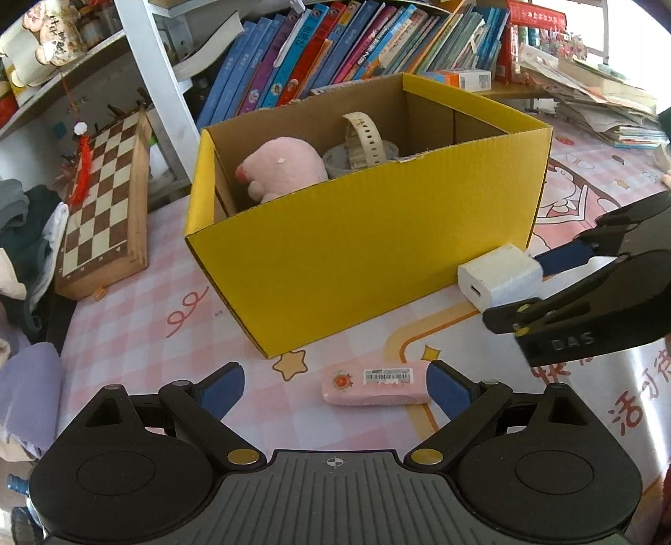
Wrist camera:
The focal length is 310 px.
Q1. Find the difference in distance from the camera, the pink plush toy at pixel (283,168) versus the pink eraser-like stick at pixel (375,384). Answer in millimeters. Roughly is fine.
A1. approx. 91 mm

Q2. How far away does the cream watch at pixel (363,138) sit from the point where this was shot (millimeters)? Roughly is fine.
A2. approx. 277 mm

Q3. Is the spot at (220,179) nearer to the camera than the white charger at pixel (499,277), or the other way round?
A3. the white charger at pixel (499,277)

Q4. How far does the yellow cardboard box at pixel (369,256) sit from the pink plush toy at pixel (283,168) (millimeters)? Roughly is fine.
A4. approx. 142 mm

